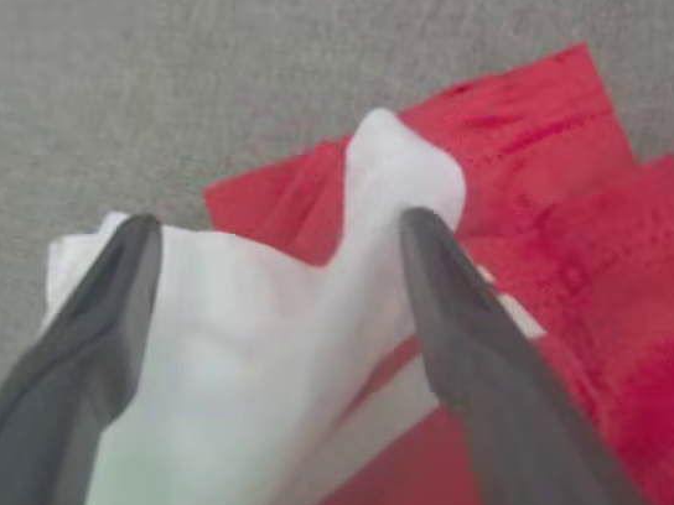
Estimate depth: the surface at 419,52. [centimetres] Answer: 16 centimetres
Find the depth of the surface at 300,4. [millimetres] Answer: 174 millimetres
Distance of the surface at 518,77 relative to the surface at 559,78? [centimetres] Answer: 1 centimetre
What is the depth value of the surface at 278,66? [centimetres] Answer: 17 centimetres
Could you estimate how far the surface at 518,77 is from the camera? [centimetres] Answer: 14 centimetres
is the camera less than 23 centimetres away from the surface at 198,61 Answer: yes
